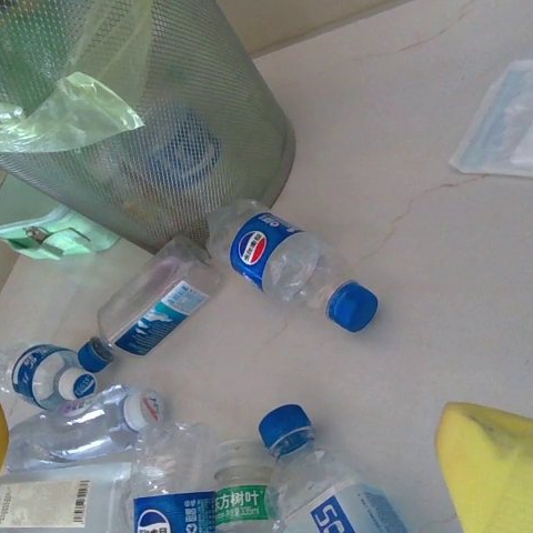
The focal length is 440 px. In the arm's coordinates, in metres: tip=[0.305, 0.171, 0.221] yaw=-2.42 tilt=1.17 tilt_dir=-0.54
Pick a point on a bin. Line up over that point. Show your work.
Bin: at (185, 146)
Going straight down, the gripper lands at: (447, 510)
Gap right in the image ≈ -0.098 m
Gap up in the image ≈ 0.243 m
Image right, in the arm's axes = (cos(yaw), sin(yaw)) = (cos(-2.42), sin(-2.42)) = (-0.751, -0.661)
Image up, in the arm's axes = (-sin(yaw), cos(yaw)) = (0.661, -0.751)
Move = gap right × image right + gap up × image up = -0.098 × (-0.751, -0.661) + 0.243 × (0.661, -0.751) = (0.234, -0.118) m
Goal = tip + move = (0.305, 0.171) + (0.234, -0.118) = (0.539, 0.053) m
Distance to move = √(0.234² + (-0.118)²) = 0.262 m
Already lined up (within 0.02 m)? 0.262 ≥ 0.02, so no
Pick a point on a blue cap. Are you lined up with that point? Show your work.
Blue cap: at (352, 307)
Going straight down, the gripper lands at: (447, 510)
Gap right in the image ≈ -0.019 m
Gap up in the image ≈ 0.112 m
Image right, in the arm's axes = (cos(yaw), sin(yaw)) = (cos(-2.42), sin(-2.42)) = (-0.751, -0.661)
Image up, in the arm's axes = (-sin(yaw), cos(yaw)) = (0.661, -0.751)
Move = gap right × image right + gap up × image up = -0.019 × (-0.751, -0.661) + 0.112 × (0.661, -0.751) = (0.088, -0.072) m
Goal = tip + move = (0.305, 0.171) + (0.088, -0.072) = (0.393, 0.099) m
Distance to move = √(0.088² + (-0.072)²) = 0.114 m
Lined up (within 0.02 m)? 0.114 ≥ 0.02, so no
